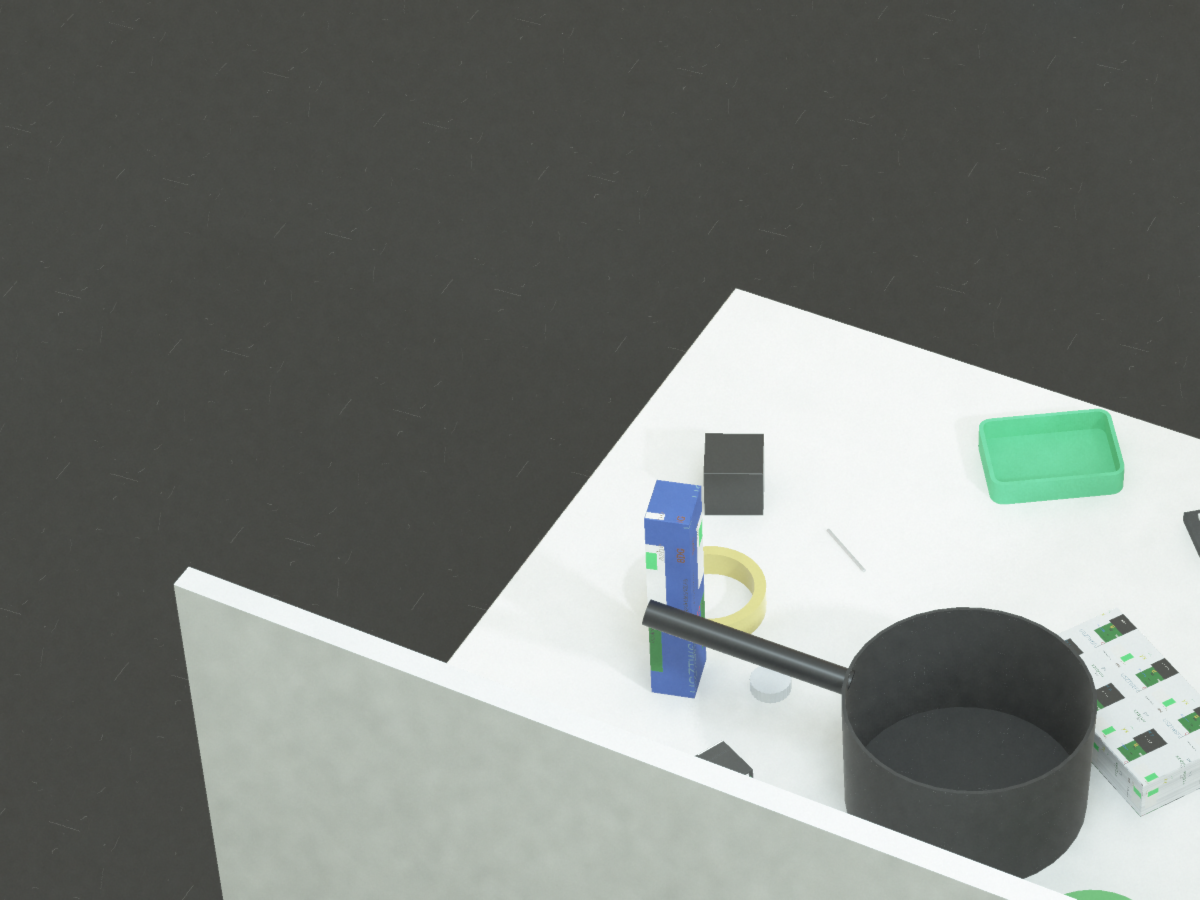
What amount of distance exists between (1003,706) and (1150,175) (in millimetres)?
1639

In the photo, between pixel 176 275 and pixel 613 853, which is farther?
pixel 176 275

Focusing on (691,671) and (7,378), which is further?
(7,378)

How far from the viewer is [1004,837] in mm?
3159

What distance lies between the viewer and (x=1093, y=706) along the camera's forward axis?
317.9cm

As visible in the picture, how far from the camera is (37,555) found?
4.44 metres

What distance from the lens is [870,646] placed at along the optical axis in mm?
3240

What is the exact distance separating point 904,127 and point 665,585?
1.75m

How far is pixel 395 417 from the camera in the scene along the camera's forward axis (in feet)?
15.04

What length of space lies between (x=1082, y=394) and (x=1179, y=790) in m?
1.36

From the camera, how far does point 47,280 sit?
4777mm

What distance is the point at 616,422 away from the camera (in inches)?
179.63

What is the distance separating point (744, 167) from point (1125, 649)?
5.413ft

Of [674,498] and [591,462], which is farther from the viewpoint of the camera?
[591,462]

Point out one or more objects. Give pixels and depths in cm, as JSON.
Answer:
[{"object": "cube", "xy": [734, 474], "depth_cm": 347.8}, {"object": "box", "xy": [1139, 713], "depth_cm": 327.5}]

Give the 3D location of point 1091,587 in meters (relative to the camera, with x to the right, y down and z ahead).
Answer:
(0.414, 0.116, 3.433)

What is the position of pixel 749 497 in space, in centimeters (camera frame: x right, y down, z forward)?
(12.8, 4.1, 349.6)

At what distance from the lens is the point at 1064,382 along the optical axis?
4582 mm
